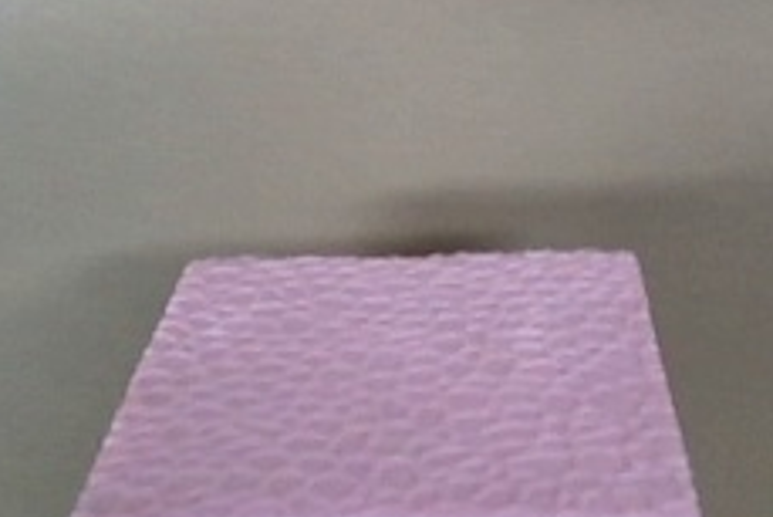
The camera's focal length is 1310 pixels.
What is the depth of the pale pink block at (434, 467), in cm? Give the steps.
Real size: about 5.9 cm
Opposite edges: (85, 493), (684, 450)
Apparent size = sqrt((684 - 85)^2 + (493 - 450)^2) = 601 px
Depth = focal length * real size / apparent size = 1310 * 5.9 / 601 = 12.9 cm
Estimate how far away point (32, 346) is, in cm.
21.8
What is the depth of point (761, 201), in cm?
21.3
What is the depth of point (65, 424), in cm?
22.1
